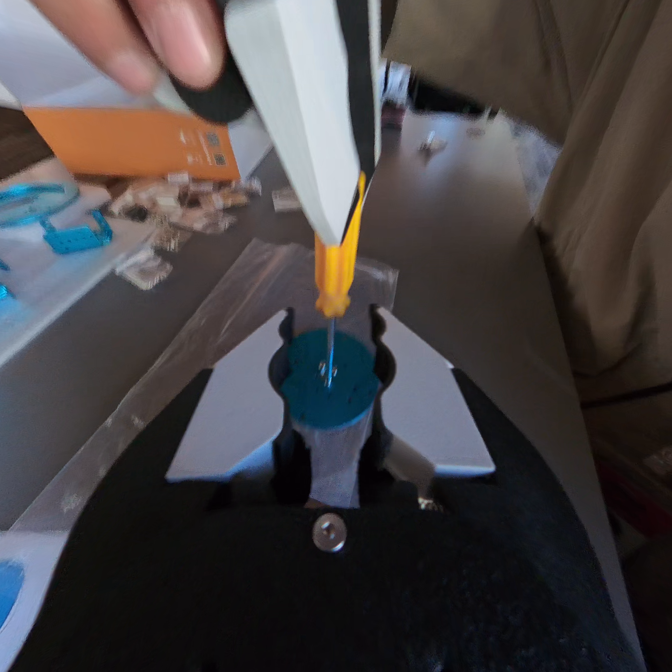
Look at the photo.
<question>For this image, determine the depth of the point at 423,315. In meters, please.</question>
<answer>0.254 meters</answer>
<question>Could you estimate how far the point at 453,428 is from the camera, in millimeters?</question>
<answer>73 millimeters</answer>
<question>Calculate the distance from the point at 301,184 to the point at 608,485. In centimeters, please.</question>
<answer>32.5 centimeters</answer>
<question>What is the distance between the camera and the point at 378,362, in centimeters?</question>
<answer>11.0 centimeters</answer>
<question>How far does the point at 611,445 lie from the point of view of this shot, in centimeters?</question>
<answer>23.0 centimeters</answer>
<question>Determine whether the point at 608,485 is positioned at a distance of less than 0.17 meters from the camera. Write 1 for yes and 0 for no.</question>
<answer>0</answer>
